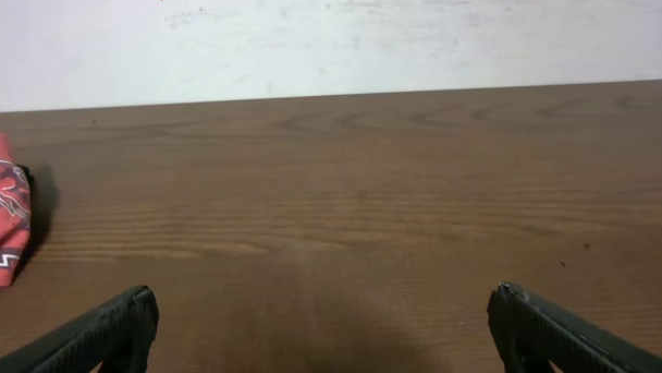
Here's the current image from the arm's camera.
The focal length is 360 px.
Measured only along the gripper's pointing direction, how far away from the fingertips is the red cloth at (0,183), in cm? 21.7 cm
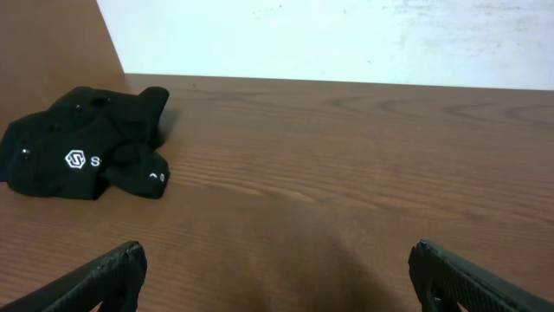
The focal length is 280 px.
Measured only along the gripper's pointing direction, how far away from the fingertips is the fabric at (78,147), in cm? 23.0 cm
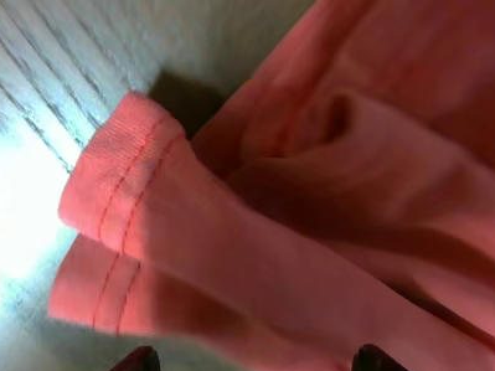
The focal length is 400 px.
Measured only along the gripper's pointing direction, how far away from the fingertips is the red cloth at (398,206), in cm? 5.0 cm
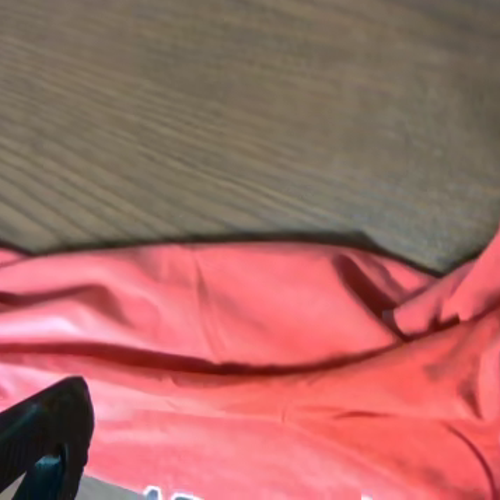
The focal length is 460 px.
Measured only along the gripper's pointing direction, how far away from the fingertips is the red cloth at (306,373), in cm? 11.7 cm
